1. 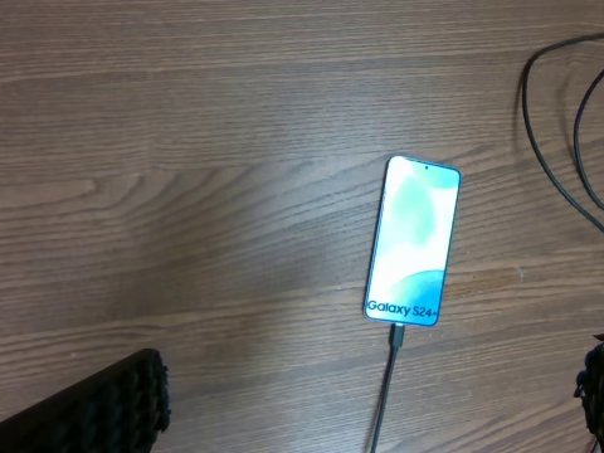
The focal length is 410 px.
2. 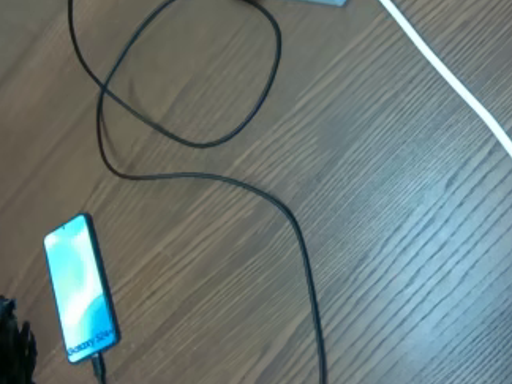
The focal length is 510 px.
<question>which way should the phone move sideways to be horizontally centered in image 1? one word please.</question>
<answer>left</answer>
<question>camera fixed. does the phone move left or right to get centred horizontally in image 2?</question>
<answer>right</answer>
